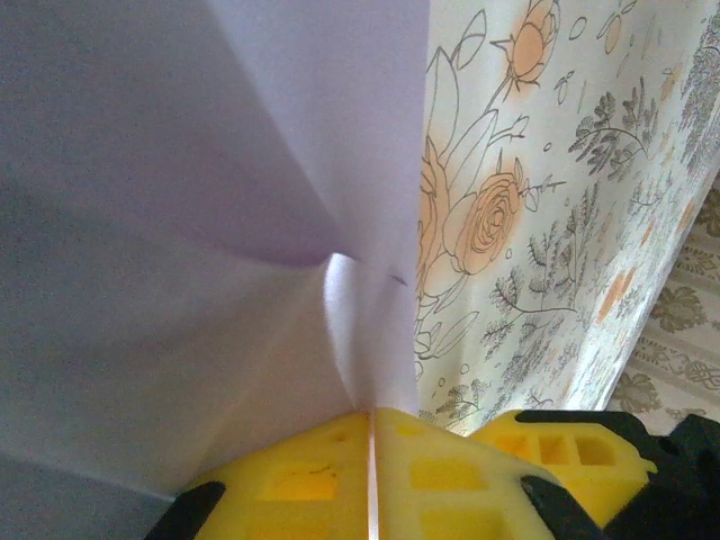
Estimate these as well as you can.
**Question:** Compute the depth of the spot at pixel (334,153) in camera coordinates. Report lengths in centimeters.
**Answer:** 6.0 centimeters

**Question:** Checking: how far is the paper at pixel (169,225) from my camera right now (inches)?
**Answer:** 1.9 inches

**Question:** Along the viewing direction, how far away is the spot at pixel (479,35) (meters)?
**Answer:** 0.075 meters

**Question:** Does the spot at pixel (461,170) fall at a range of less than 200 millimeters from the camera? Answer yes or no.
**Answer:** Yes

